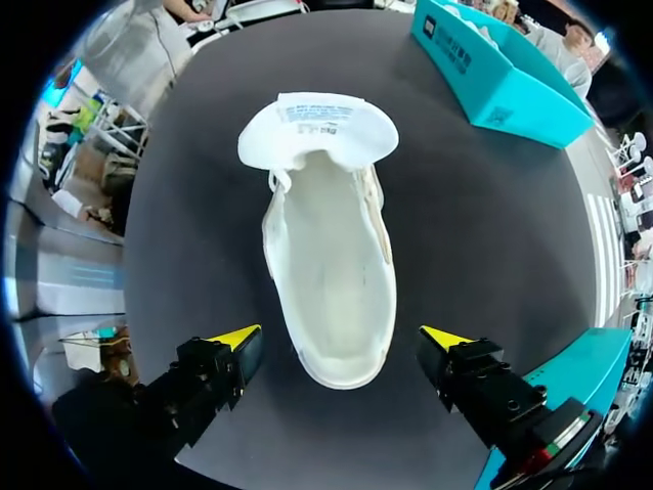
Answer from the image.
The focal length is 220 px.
[INFO] how much farther the point at (176, 124) is than the point at (430, 269): 4 inches
[INFO] the point at (225, 254) vs the point at (421, 300) farther: the point at (225, 254)
[INFO] camera range to the point at (345, 415): 8 inches
[INFO] the point at (222, 211) distance from lens: 10 inches
[INFO] the point at (430, 269) ↔ the point at (176, 124) distance: 21 inches
[INFO] depth at the point at (400, 278): 9 inches
